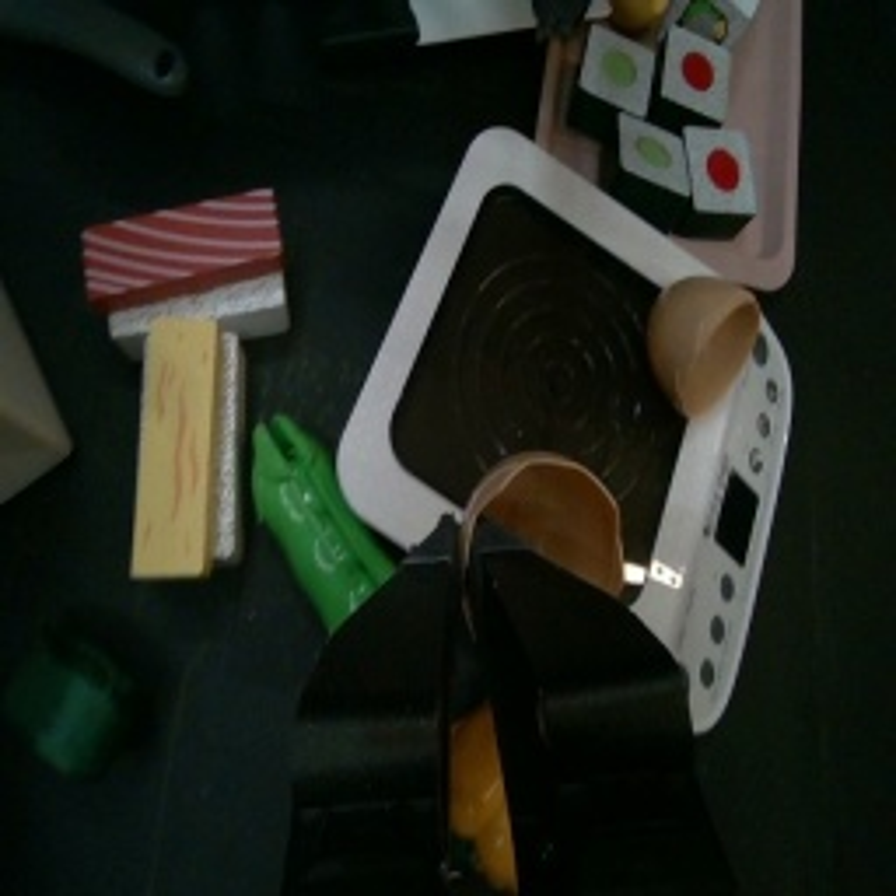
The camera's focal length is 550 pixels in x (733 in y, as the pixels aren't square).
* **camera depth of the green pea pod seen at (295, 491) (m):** 0.197
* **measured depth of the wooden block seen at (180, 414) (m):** 0.195
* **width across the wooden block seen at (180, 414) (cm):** 2.5
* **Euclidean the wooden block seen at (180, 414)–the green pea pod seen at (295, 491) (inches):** 1.8
